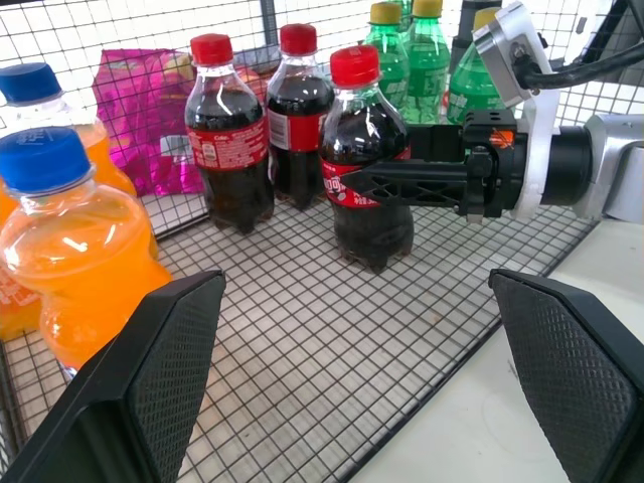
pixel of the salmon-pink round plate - Can't see any salmon-pink round plate
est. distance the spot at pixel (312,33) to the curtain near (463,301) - No curtain in view
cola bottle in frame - True
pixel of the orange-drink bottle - (75,253)
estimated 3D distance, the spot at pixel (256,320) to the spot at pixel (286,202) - 148 mm
